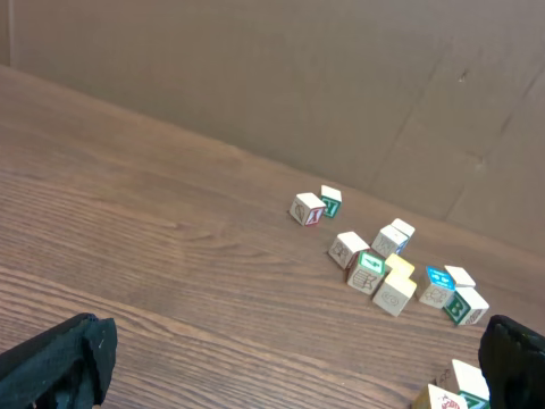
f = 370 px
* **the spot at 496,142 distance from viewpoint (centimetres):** 57.7
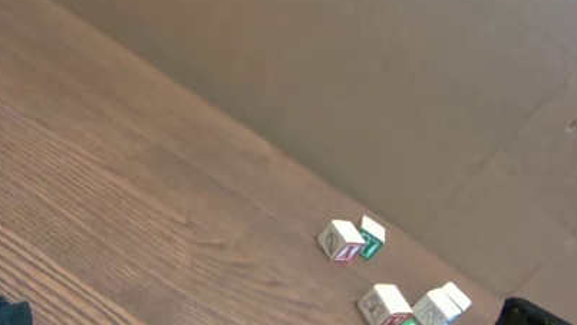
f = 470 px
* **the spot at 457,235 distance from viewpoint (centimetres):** 64.4
